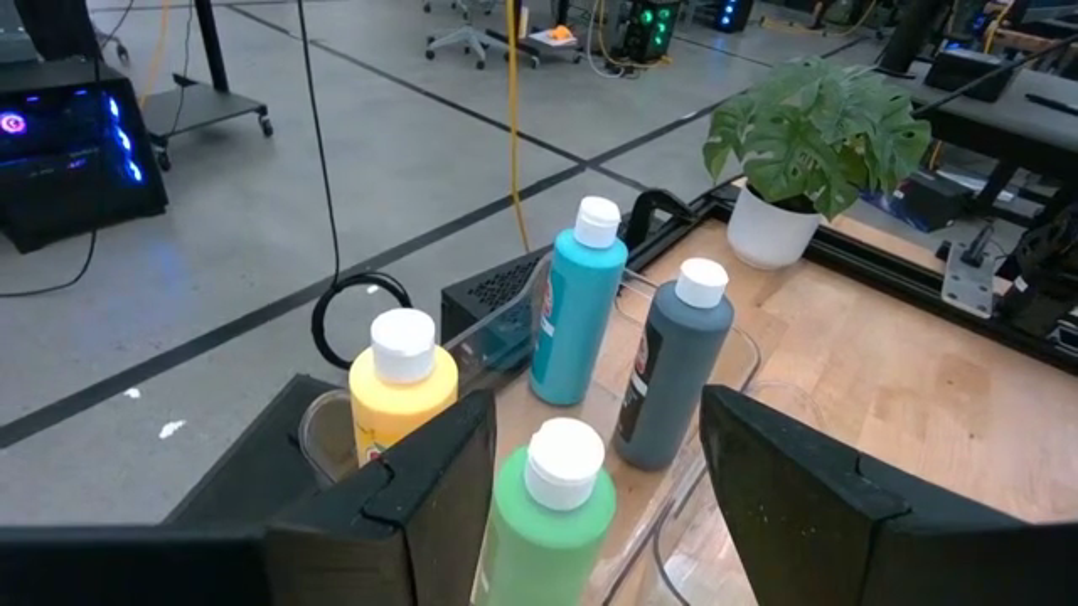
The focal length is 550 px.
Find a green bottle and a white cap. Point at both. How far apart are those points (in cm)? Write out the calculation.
Green bottle: pixel (556, 497), depth ≈ 19.6 cm
White cap: pixel (566, 451), depth ≈ 19.5 cm
Gap in the image plane ≈ 1.7 cm
Depth gap = 19.6 − 19.5 = 0.1 cm
Straight-line distance = √(gap in the image plane² + depth gap²) = √(1.7² + 0.1²) = 1.7 cm
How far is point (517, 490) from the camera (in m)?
0.204
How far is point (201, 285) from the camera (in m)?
1.776
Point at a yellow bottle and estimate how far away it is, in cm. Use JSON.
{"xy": [401, 376], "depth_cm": 23.4}
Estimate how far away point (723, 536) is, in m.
0.363
